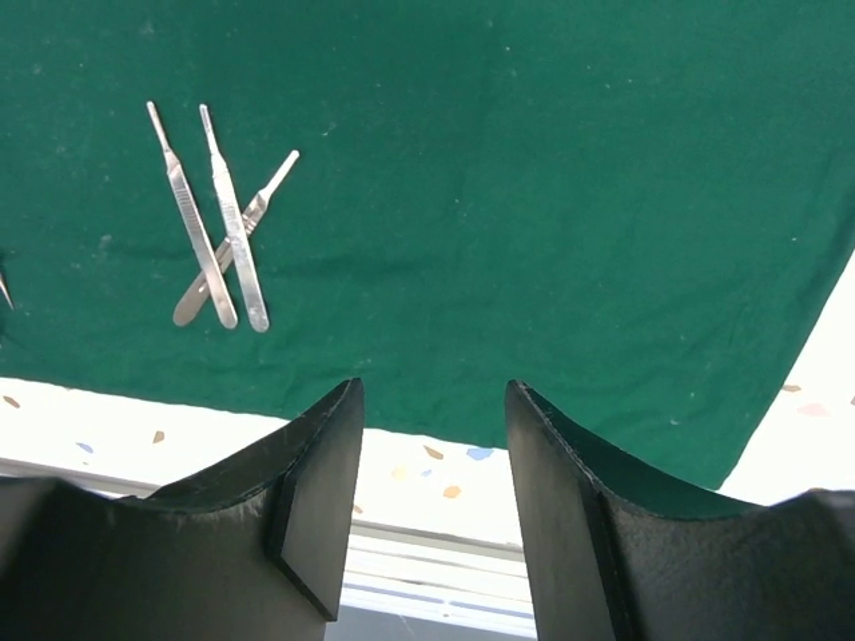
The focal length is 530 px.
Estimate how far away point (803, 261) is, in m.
0.252
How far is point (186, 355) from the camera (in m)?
0.326
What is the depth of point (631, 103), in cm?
22.8
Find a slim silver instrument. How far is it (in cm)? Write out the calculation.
Position in the image: (177, 176)
Endpoints: (148, 102), (232, 327)
Apparent span = sqrt((232 - 148)^2 + (327 - 102)^2) = 240 px
True span: about 12.5 cm
Depth = focal length * true span / apparent span = 530 * 12.5 / 240 = 27.6 cm
